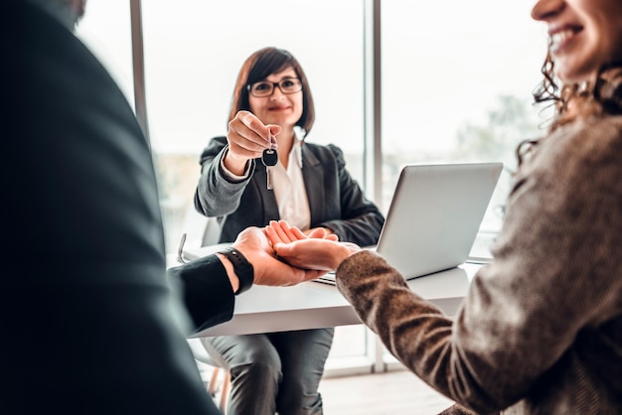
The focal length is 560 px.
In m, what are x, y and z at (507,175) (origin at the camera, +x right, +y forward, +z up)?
(0.96, 2.74, 0.16)

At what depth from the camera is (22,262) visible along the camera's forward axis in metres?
0.40

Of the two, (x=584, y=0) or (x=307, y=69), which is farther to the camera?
(x=307, y=69)

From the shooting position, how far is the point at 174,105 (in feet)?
8.17

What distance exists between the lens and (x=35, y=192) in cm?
40

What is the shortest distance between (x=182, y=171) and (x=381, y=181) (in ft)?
3.06

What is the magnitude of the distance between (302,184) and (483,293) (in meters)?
1.39

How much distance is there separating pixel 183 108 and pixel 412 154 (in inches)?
45.3

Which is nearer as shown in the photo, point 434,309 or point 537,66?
point 434,309

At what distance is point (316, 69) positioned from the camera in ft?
8.70

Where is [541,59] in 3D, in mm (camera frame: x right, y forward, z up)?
(1209, 2941, 781)

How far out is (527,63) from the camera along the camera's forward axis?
291 cm

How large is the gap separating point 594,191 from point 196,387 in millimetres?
429

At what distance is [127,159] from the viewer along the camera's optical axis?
0.43 m

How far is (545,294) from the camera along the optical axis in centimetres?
58

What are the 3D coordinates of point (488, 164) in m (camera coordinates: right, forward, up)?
(0.43, 1.35, 0.10)

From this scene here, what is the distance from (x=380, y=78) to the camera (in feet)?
8.61

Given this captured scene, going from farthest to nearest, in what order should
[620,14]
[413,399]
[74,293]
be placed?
1. [413,399]
2. [620,14]
3. [74,293]

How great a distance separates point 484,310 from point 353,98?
218 centimetres

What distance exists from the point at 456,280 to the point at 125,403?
1031mm

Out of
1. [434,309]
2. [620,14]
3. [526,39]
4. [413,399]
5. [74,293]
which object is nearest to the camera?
[74,293]

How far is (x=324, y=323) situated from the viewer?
112 centimetres
